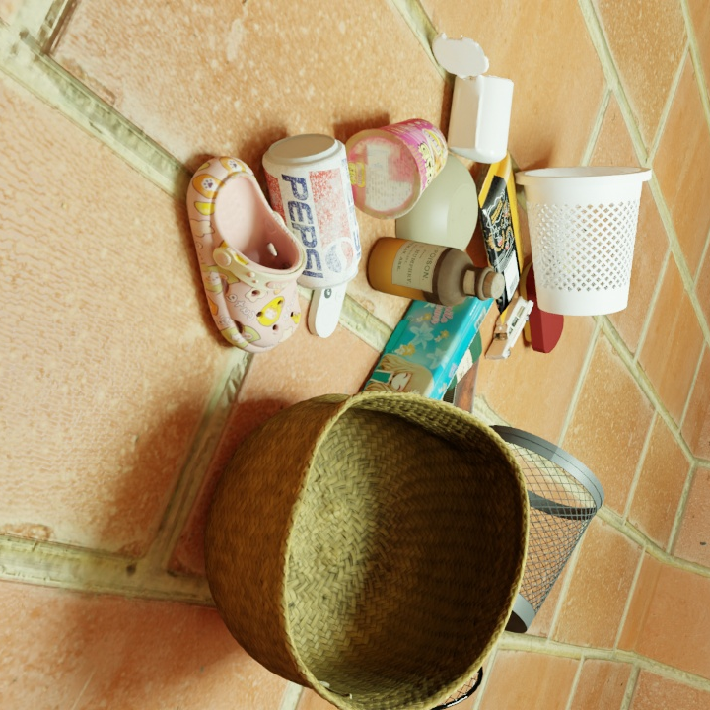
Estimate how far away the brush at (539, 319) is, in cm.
148.5
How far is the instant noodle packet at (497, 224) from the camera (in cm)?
129.3
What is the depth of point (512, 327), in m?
1.379
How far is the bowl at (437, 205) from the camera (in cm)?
113.5
